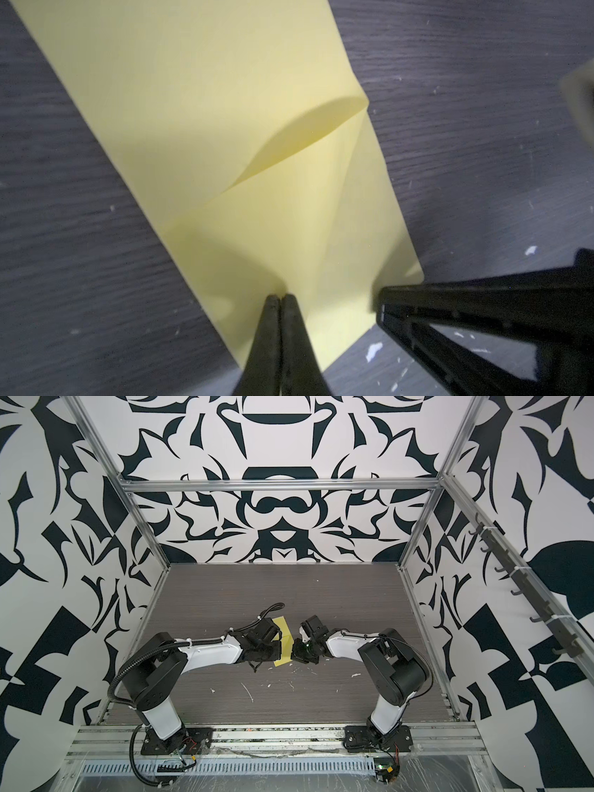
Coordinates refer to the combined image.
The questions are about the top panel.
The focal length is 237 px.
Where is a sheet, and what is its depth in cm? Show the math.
Location: (210, 93)
Edges: (129, 189), (346, 53)
Size in the image = sqrt((346 - 129)^2 + (189 - 53)^2) = 256 px
True size: about 9.8 cm
Depth = focal length * true size / size in the image = 237 * 9.8 / 256 = 9.1 cm
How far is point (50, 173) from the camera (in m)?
0.072
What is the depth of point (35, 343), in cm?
7.4
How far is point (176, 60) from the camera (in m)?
0.080
